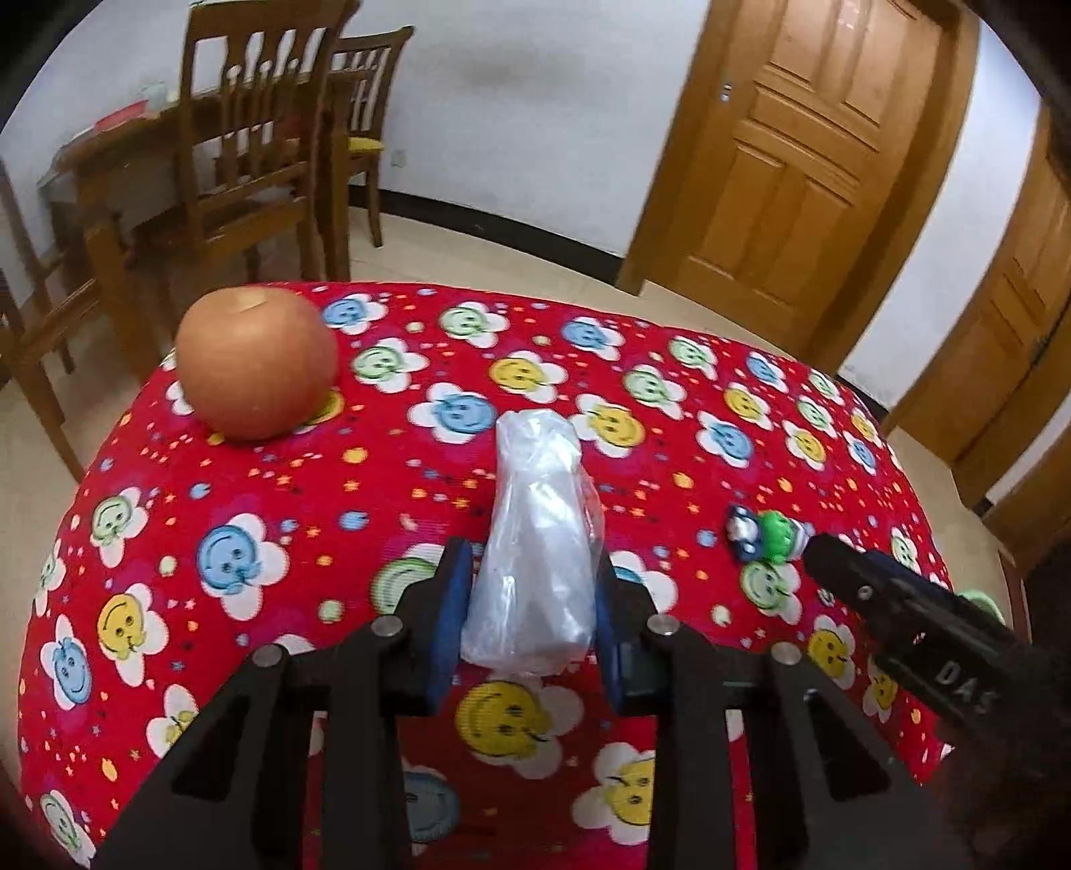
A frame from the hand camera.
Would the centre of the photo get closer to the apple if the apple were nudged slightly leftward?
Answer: no
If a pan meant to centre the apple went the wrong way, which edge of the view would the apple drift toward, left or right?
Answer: left
